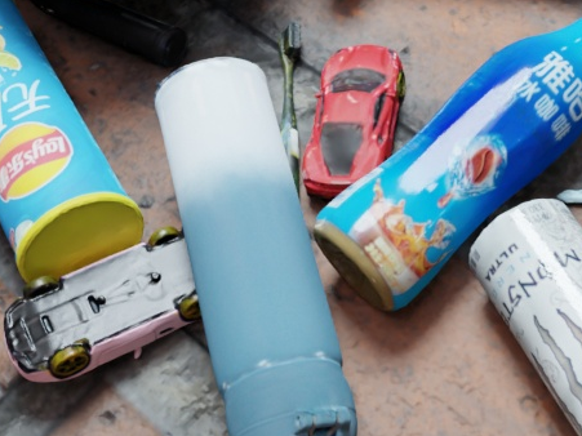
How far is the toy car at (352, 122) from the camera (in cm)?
67.8
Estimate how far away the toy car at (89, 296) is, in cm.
63.5
